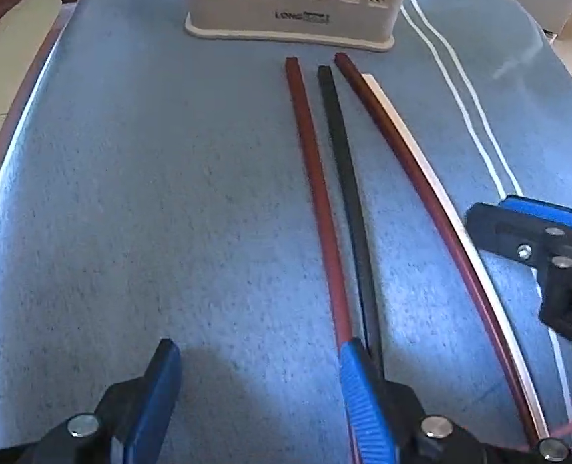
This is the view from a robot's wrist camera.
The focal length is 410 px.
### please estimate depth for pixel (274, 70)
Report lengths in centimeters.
Around 21.7 cm.

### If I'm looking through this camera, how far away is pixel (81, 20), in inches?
Its depth is about 7.3 in.

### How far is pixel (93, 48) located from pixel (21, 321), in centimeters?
Close to 14.5 cm.

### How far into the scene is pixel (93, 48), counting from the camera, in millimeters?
Looks like 182 mm.

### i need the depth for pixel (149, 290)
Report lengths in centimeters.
I'd say 13.7 cm.

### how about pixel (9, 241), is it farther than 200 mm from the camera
no

